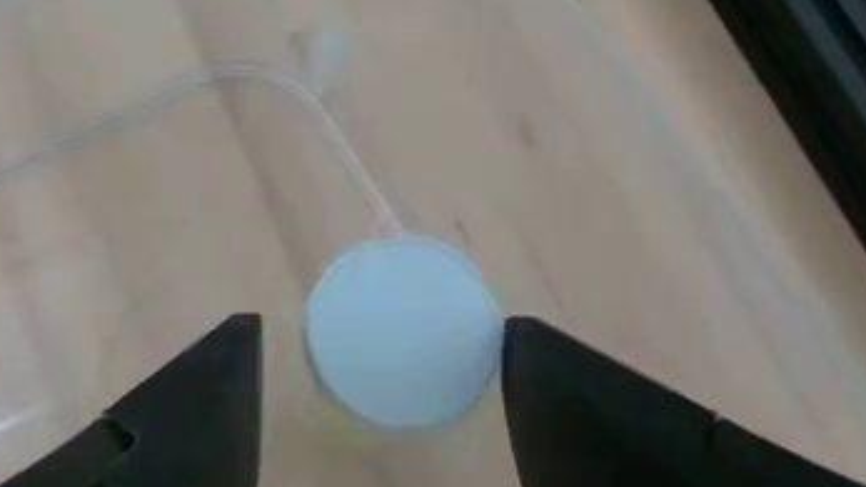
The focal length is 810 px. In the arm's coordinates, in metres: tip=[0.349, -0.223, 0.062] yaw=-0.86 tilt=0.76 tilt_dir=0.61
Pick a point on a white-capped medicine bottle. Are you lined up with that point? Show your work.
White-capped medicine bottle: at (398, 335)
Going straight down, the gripper lands at: (394, 344)
Error right in the picture ~ 0.000 m
Error up in the picture ~ 0.000 m
Picture right, in the arm's axes = (cos(yaw), sin(yaw)) = (cos(-0.86), sin(-0.86)) = (0.652, -0.758)
Picture up, in the arm's axes = (-sin(yaw), cos(yaw)) = (0.758, 0.652)
Move = error right * picture right + error up * picture up = 0.000 * (0.652, -0.758) + 0.000 * (0.758, 0.652) = (0.000, 0.000) m
New position = tip + move = (0.349, -0.223) + (0.000, 0.000) = (0.349, -0.223) m
Length of the move = sqrt(0.000**2 + 0.000**2) = 0.000 m
Lined up (within 0.02 m)? 0.000 < 0.02, so yes
